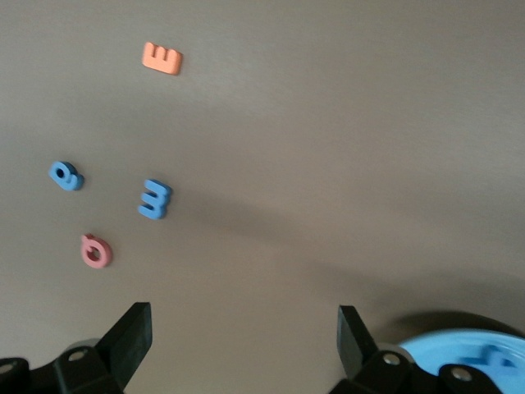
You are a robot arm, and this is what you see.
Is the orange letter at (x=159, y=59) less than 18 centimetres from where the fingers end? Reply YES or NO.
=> NO.
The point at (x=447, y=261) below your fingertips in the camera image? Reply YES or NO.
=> NO.
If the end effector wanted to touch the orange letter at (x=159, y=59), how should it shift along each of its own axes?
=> 8.2 centimetres to the left, then 17.5 centimetres up, then 12.9 centimetres forward.
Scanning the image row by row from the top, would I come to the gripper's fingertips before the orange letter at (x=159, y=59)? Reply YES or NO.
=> NO.
